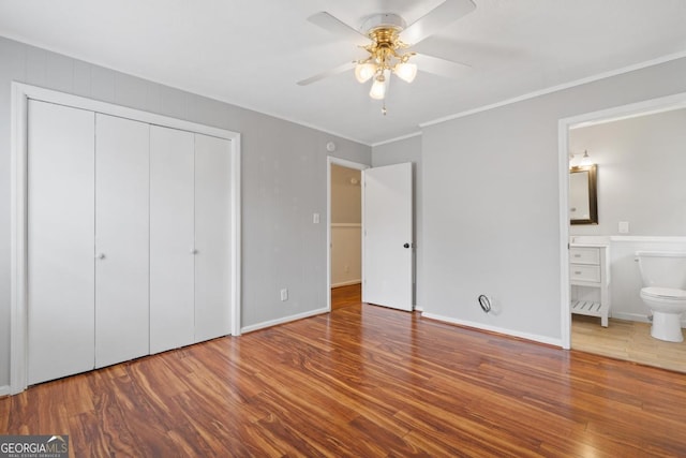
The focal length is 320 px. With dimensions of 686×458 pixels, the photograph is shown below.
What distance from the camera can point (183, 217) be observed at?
9.55 ft

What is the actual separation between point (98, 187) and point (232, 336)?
1.79 meters

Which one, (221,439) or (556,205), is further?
(556,205)

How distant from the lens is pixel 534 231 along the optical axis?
305 centimetres

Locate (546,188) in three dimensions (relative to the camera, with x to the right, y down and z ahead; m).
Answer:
(1.91, -0.38, 2.98)

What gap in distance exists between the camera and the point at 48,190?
224 cm

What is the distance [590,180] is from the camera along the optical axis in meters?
3.91

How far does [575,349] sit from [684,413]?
978mm

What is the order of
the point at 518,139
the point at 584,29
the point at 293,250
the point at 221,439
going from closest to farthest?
1. the point at 221,439
2. the point at 584,29
3. the point at 518,139
4. the point at 293,250

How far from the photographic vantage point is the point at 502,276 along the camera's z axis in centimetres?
326

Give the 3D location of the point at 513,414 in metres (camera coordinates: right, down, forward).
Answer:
(1.01, 1.10, 1.88)

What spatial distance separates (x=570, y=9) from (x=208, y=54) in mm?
2366

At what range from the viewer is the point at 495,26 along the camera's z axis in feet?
6.55

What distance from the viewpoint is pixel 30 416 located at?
6.07 feet

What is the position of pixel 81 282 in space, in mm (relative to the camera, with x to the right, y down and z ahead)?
(-1952, 401, 2371)

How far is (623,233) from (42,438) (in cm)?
539

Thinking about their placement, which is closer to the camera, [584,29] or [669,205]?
[584,29]

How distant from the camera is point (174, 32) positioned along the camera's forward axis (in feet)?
6.79

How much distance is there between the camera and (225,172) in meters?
3.20

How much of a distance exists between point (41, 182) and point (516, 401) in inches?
138

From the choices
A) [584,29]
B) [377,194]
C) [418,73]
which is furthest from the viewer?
[377,194]

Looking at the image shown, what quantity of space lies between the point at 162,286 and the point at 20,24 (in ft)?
6.58

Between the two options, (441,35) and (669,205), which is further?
(669,205)
